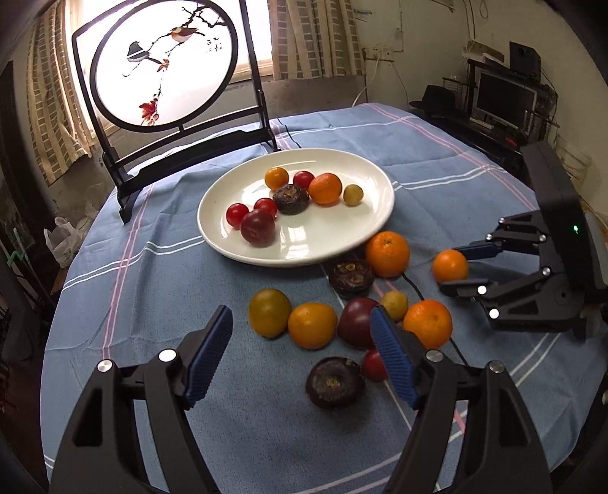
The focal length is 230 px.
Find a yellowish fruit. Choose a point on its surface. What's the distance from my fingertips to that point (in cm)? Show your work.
Where the fingertips would meet: pixel (300, 310), depth ≈ 13.1 cm
Yellowish fruit: pixel (269, 311), depth ≈ 18.0 cm
Ahead = object depth − fingertip depth = 18.0 − 13.1 = 4.9 cm
Right of the fingertips ≈ -2.5 cm
Down from the fingertips ≈ 1.4 cm
Total distance = √(ahead² + right² + down²) = √(4.9² + (-2.5)² + 1.4²) = 5.7 cm
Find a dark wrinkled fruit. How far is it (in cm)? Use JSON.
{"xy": [334, 383], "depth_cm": 14.3}
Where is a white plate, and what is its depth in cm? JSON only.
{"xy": [313, 235], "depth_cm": 26.9}
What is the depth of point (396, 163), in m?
0.39
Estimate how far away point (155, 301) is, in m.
0.23
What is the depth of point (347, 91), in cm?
101.1
